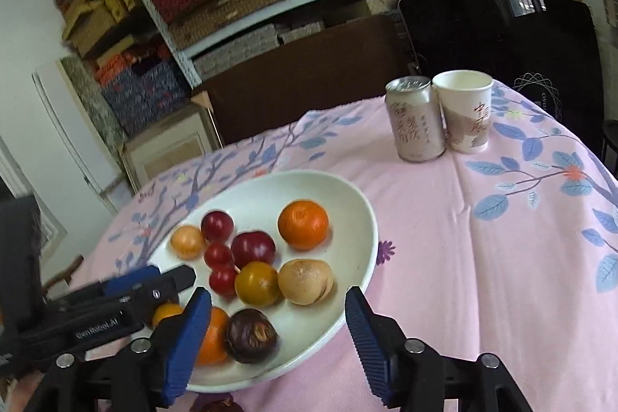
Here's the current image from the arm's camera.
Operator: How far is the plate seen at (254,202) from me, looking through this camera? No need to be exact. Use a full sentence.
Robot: The distance from the camera to the plate seen at (254,202) is 13 inches.
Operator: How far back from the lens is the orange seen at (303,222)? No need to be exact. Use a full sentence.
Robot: The camera is separated from the orange seen at (303,222) by 9 inches.
